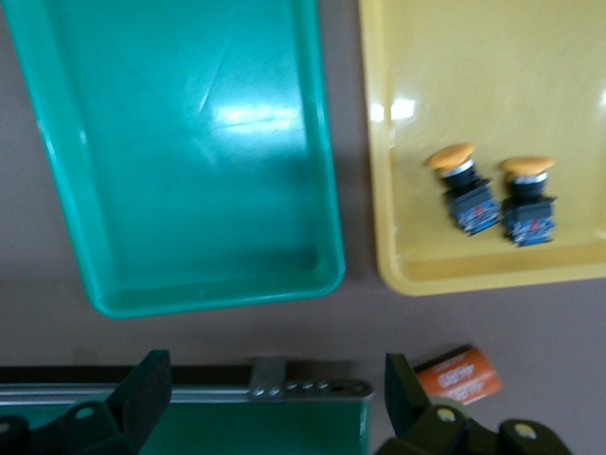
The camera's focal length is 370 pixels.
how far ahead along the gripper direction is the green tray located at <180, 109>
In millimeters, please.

Roughly 189 millimeters.

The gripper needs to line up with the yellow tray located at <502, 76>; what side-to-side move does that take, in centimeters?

It comes to 18.8 centimeters right.

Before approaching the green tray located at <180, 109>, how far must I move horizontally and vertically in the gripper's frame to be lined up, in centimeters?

Shift 10.2 centimeters left and 14.8 centimeters up.

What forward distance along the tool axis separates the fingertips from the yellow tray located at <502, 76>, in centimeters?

18.0 centimeters ahead.

